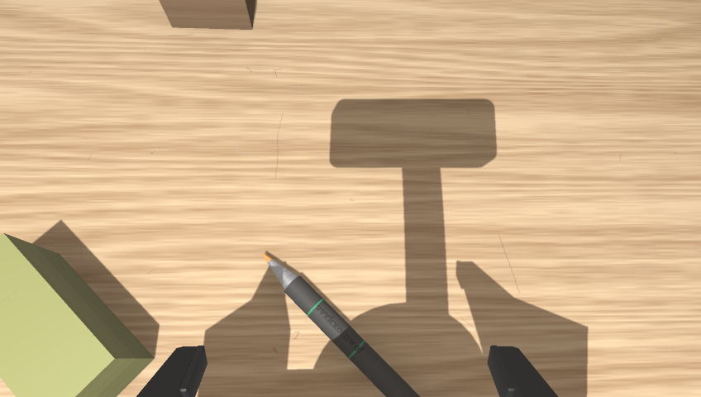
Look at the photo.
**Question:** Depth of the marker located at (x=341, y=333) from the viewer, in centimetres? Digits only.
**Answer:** 20.5

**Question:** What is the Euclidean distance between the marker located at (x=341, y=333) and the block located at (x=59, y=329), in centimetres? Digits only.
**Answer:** 11.8

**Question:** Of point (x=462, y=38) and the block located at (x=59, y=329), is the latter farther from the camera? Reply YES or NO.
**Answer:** NO

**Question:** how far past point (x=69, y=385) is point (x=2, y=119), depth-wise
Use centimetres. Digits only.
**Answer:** 8.3

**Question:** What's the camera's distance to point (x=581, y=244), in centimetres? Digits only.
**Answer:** 23.6

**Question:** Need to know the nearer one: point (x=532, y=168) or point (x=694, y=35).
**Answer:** point (x=532, y=168)

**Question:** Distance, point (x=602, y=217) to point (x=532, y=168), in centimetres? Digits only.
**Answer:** 4.6

